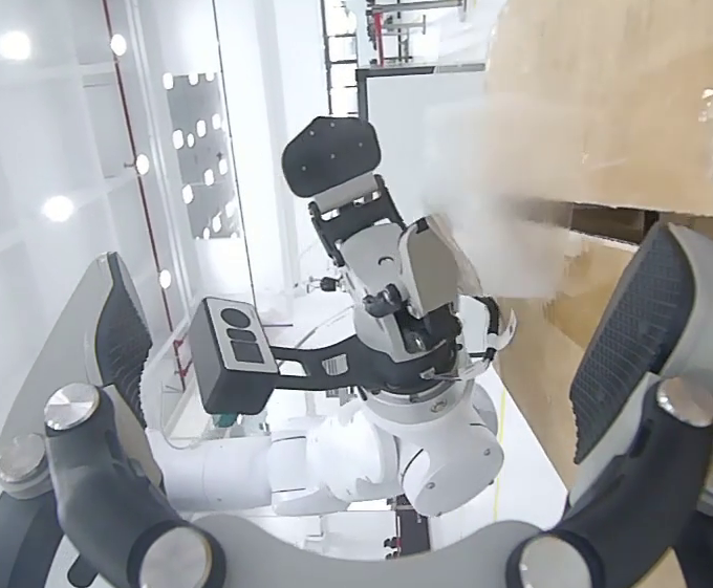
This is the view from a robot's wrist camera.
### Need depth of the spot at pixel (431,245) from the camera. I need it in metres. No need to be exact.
Close to 0.21 m.

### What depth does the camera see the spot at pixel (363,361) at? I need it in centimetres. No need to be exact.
Roughly 32 cm.

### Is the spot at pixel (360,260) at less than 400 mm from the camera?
yes

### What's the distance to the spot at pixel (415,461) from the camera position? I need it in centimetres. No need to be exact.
Maybe 36 cm.

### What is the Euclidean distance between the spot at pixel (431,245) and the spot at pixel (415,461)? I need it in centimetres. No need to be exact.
Best guess: 20 cm.

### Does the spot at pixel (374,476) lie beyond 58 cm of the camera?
no

